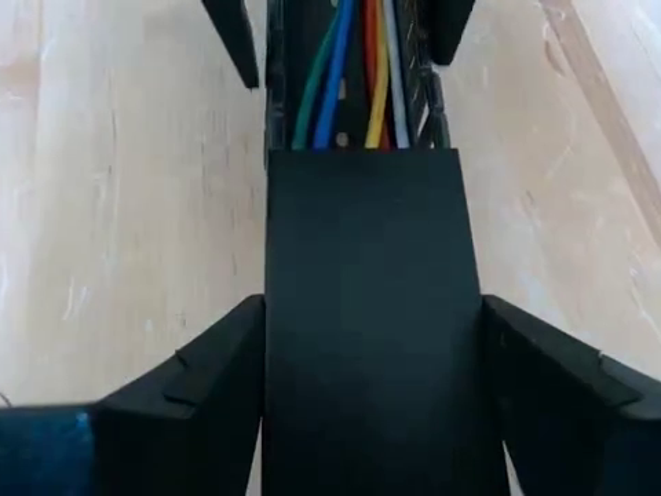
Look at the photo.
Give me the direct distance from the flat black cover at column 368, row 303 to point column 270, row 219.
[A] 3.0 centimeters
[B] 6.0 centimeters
[A] 3.0 centimeters
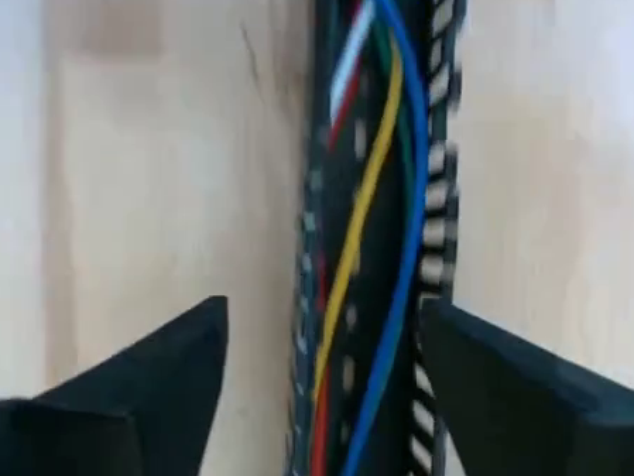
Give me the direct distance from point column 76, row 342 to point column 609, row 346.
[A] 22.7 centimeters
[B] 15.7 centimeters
[A] 22.7 centimeters
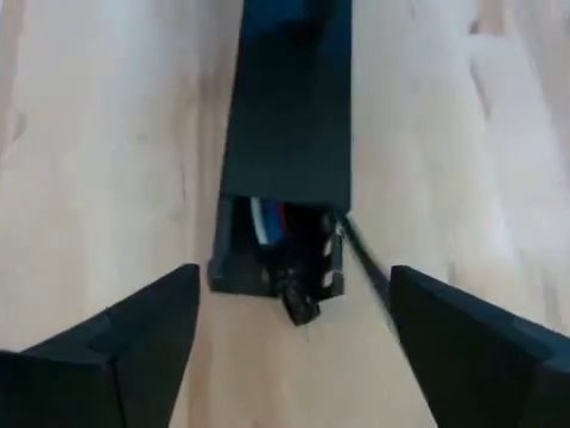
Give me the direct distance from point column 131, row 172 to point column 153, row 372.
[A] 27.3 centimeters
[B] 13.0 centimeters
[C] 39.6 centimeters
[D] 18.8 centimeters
[B] 13.0 centimeters
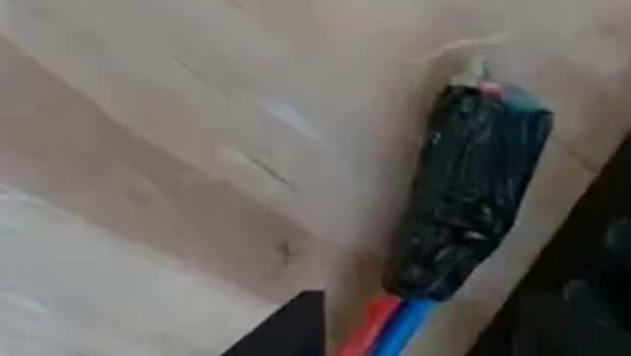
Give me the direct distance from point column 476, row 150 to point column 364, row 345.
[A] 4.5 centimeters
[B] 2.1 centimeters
[A] 4.5 centimeters
